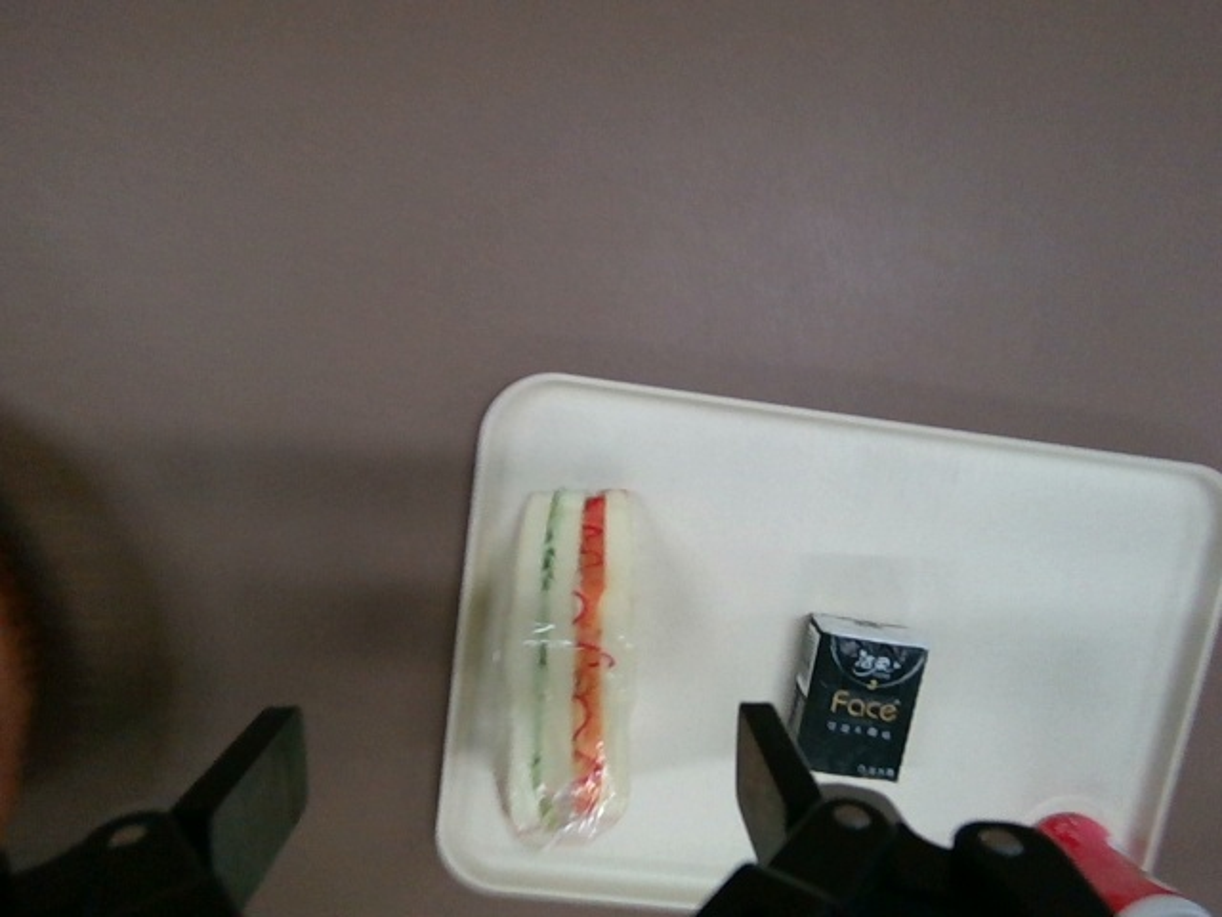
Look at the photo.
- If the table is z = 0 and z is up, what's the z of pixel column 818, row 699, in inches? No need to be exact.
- 1 inch
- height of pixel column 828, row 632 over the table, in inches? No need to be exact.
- 1 inch
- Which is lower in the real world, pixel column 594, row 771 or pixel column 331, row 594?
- pixel column 331, row 594
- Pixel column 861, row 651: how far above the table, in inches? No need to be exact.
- 1 inch
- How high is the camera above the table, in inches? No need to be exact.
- 14 inches
